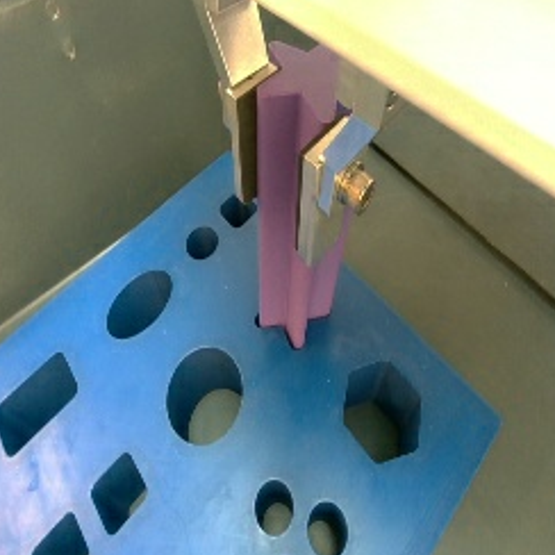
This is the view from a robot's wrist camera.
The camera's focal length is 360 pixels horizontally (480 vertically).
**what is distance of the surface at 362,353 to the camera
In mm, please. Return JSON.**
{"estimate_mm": 204}

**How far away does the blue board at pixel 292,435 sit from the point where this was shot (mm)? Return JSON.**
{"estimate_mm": 185}

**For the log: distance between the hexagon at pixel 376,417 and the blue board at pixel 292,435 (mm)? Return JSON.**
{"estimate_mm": 76}

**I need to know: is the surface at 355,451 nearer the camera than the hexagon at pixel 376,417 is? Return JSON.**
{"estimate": true}

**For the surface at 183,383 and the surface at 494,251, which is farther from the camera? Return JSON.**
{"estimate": "surface at 494,251"}

